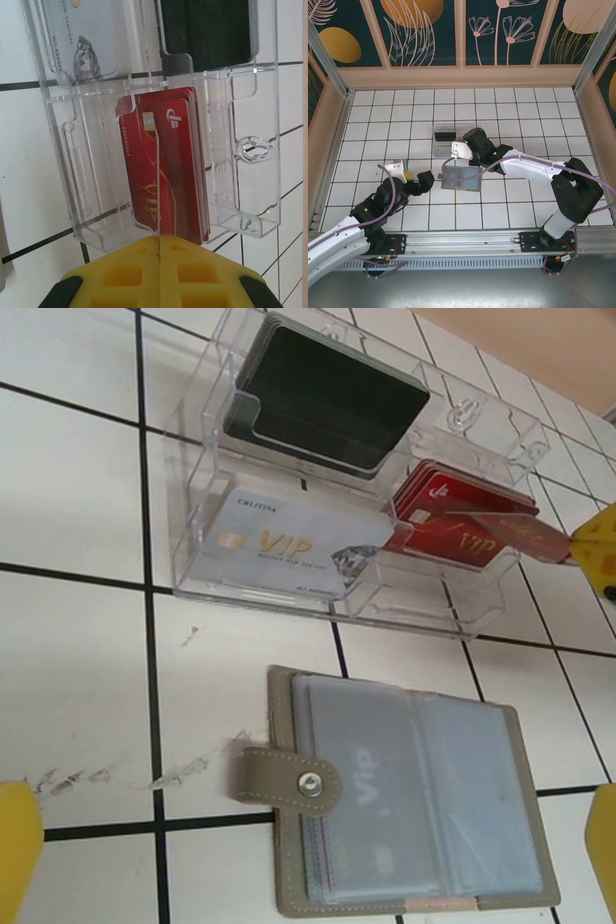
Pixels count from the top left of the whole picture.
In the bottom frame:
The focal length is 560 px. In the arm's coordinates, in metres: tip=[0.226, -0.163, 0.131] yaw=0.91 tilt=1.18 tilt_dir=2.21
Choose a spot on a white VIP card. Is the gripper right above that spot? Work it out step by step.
White VIP card: pixel (280, 539)
Spot straight below the gripper: (103, 907)
Offset right in the image ≈ 0.037 m
Offset up in the image ≈ 0.148 m
Image right, in the arm's axes = (cos(yaw), sin(yaw)) = (cos(0.91), sin(0.91)) = (0.614, 0.790)
Image up, in the arm's axes = (-sin(yaw), cos(yaw)) = (-0.790, 0.614)
Move = offset right × image right + offset up × image up = 0.037 × (0.614, 0.790) + 0.148 × (-0.790, 0.614) = (-0.094, 0.120) m
Goal = tip + move = (0.226, -0.163) + (-0.094, 0.120) = (0.132, -0.043) m
Length of the move = √((-0.094)² + 0.120²) = 0.152 m
Lined up (within 0.02 m)? 0.152 ≥ 0.02, so no
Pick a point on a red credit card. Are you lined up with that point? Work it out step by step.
Red credit card: pixel (500, 532)
Spot straight below the gripper: (103, 907)
Offset right in the image ≈ 0.148 m
Offset up in the image ≈ 0.180 m
Image right, in the arm's axes = (cos(yaw), sin(yaw)) = (cos(0.91), sin(0.91)) = (0.614, 0.790)
Image up, in the arm's axes = (-sin(yaw), cos(yaw)) = (-0.790, 0.614)
Move = offset right × image right + offset up × image up = 0.148 × (0.614, 0.790) + 0.180 × (-0.790, 0.614) = (-0.051, 0.227) m
Goal = tip + move = (0.226, -0.163) + (-0.051, 0.227) = (0.175, 0.064) m
Length of the move = √((-0.051)² + 0.227²) = 0.233 m
Lined up (within 0.02 m)? 0.233 ≥ 0.02, so no
